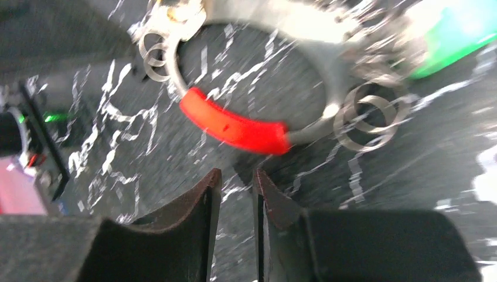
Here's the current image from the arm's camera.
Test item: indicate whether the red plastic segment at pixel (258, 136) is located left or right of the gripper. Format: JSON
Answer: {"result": "right"}
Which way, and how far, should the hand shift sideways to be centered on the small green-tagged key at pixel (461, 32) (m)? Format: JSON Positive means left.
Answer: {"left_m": -0.084}
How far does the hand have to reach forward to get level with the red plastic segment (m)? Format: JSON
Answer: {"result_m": 0.013}
